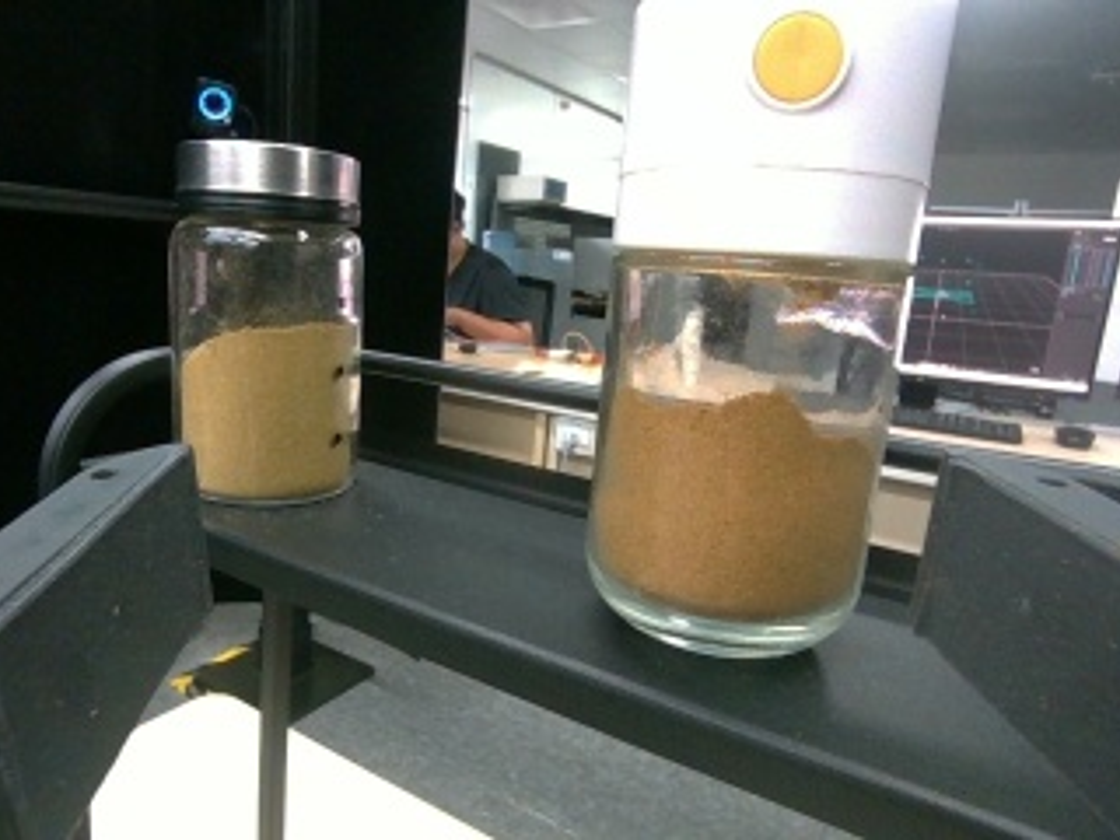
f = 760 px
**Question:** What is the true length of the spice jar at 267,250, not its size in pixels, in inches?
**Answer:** 4.0

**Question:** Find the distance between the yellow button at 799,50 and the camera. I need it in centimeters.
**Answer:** 13.4

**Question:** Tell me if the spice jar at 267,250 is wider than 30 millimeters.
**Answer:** yes

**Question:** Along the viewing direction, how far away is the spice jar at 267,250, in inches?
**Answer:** 8.4

